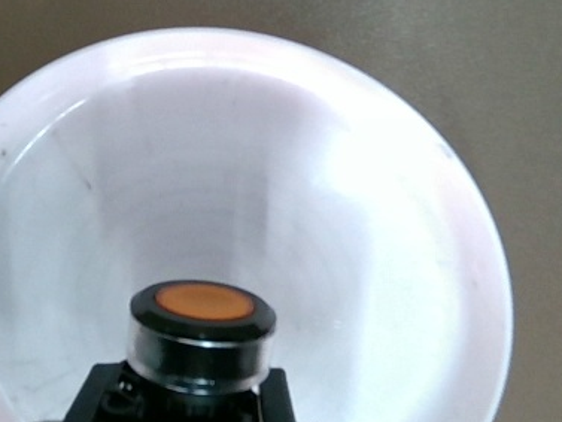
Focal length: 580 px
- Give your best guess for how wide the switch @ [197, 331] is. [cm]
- 3.0 cm.
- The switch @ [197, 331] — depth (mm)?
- 123 mm.
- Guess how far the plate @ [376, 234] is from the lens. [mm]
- 179 mm.
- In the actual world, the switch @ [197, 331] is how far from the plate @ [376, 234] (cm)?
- 7.8 cm.
